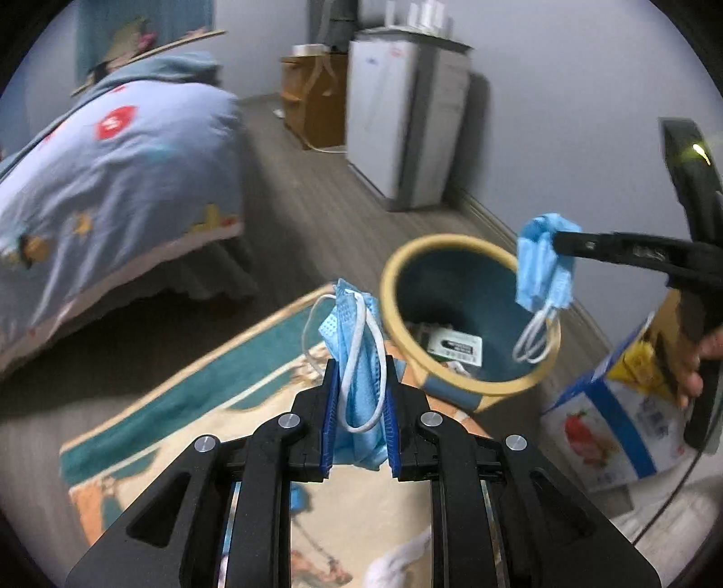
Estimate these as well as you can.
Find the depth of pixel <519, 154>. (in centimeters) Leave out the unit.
62.7

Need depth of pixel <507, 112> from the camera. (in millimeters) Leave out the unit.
591

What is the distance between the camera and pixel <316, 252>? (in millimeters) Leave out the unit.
751

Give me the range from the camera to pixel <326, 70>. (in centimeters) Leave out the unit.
90.4

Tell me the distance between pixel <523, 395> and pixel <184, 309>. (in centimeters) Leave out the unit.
83.8

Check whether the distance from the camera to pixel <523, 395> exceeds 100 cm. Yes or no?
No.

